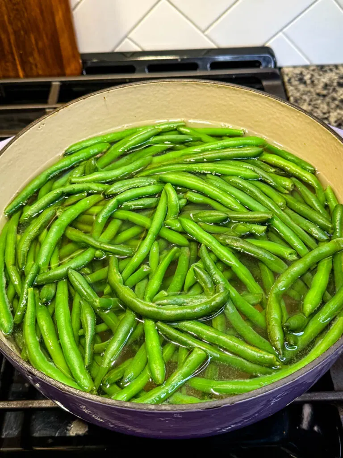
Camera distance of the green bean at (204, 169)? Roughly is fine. That's 0.59 m.
